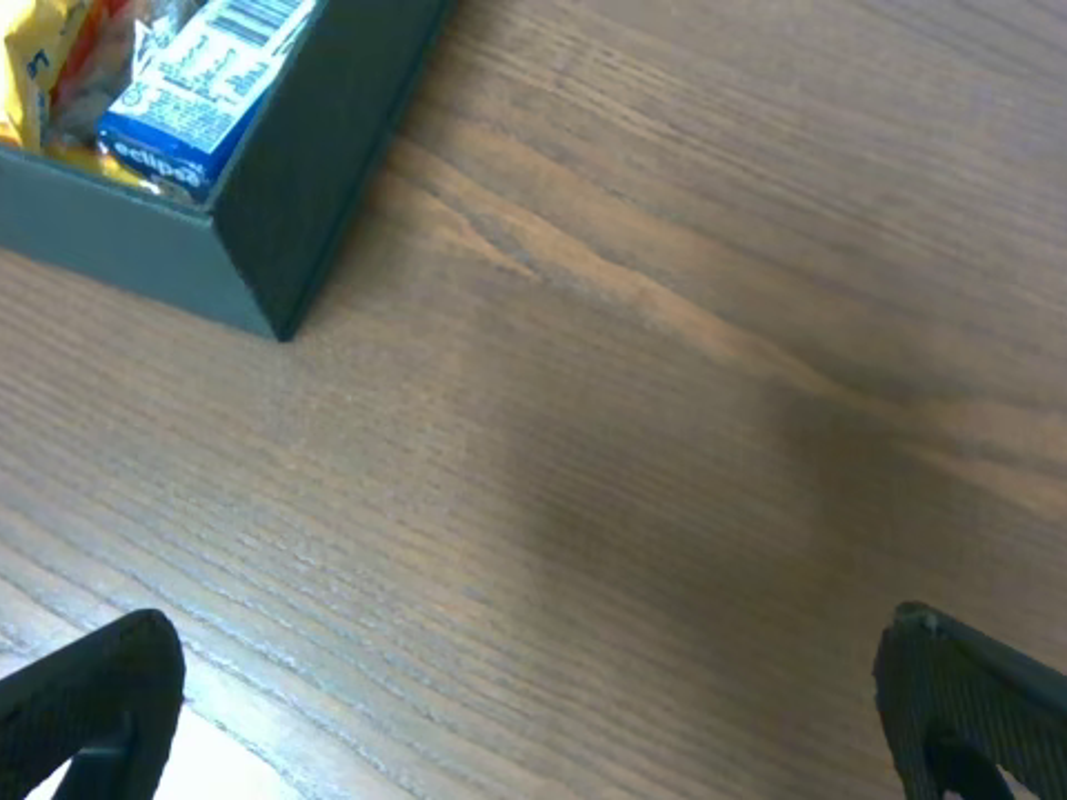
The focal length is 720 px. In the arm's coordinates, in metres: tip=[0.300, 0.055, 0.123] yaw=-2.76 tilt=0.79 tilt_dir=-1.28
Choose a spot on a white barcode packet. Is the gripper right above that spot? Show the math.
White barcode packet: at (176, 121)
Spot straight below the gripper: (483, 663)
Offset right in the picture: about -0.090 m
Offset up in the picture: about 0.138 m
Picture right, in the arm's axes = (cos(yaw), sin(yaw)) = (cos(-2.76), sin(-2.76)) = (-0.928, -0.372)
Picture up, in the arm's axes = (-sin(yaw), cos(yaw)) = (0.372, -0.928)
Move = offset right * picture right + offset up * picture up = -0.090 * (-0.928, -0.372) + 0.138 * (0.372, -0.928) = (0.135, -0.095) m
Target = tip + move = (0.300, 0.055) + (0.135, -0.095) = (0.435, -0.040) m
Distance to move = sqrt(0.135^2 + (-0.095)^2) = 0.165 m
Lined up (within 0.02 m)? 0.165 >= 0.02, so no
